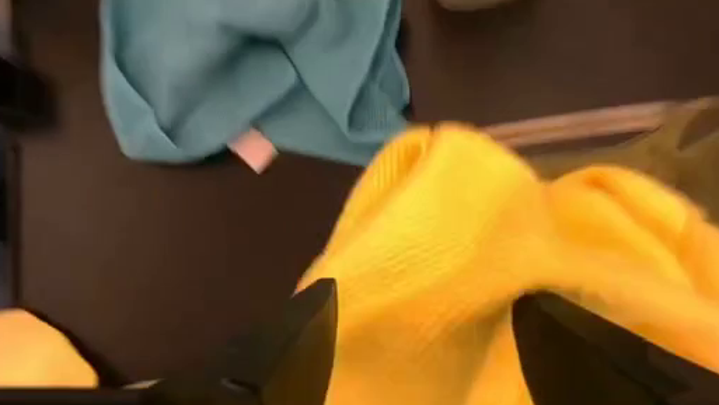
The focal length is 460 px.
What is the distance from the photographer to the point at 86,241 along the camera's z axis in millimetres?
332

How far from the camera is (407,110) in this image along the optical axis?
0.944 ft

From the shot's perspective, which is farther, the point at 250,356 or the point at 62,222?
the point at 62,222

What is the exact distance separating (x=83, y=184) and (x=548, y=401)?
1.152 feet

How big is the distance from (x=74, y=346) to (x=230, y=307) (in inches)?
4.66

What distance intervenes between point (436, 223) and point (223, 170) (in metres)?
0.228

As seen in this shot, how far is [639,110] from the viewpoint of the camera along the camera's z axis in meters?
0.252

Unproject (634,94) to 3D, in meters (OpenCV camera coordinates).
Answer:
(0.159, -0.062, 0.254)

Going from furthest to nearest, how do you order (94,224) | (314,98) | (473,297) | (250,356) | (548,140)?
1. (94,224)
2. (314,98)
3. (548,140)
4. (473,297)
5. (250,356)

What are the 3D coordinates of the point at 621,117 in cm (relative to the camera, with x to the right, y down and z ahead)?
(15.1, -4.9, 25.4)

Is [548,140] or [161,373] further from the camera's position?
[161,373]

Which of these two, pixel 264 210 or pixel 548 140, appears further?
pixel 264 210

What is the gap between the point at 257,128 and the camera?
12.12 inches

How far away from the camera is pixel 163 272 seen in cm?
31.2

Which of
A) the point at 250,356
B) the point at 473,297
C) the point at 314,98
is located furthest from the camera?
the point at 314,98

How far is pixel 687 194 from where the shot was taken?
0.237 meters

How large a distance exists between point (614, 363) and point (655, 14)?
0.892ft

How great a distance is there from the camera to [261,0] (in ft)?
0.888

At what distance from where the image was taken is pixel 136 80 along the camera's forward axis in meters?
0.316

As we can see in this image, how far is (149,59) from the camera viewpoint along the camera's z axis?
31.5 centimetres

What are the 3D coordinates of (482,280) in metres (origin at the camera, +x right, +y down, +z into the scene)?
(0.030, 0.019, 0.108)

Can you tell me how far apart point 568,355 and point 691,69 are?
0.250 m

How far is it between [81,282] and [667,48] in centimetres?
40.6
